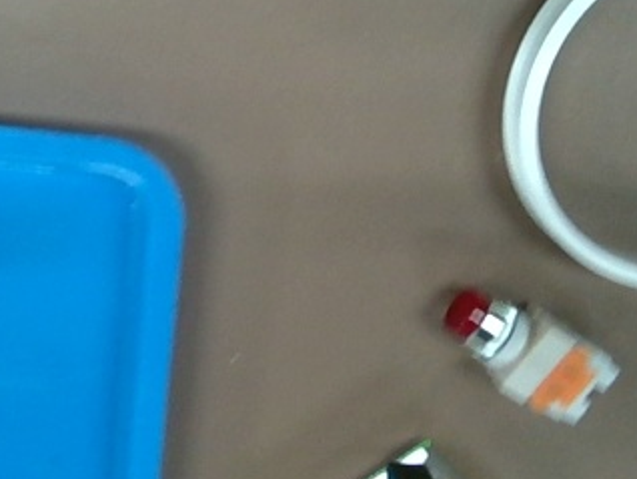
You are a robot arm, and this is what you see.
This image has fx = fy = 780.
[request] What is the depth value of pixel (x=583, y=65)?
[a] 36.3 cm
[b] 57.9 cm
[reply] [a]
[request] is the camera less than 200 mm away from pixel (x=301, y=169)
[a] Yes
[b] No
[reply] [b]
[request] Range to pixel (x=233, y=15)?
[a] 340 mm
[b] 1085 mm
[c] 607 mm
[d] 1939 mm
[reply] [a]
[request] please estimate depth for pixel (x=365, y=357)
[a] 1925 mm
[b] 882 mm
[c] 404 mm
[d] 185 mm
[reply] [c]
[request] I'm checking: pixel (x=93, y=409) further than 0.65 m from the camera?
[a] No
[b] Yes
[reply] [a]
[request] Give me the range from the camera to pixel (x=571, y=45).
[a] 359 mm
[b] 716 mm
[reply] [a]
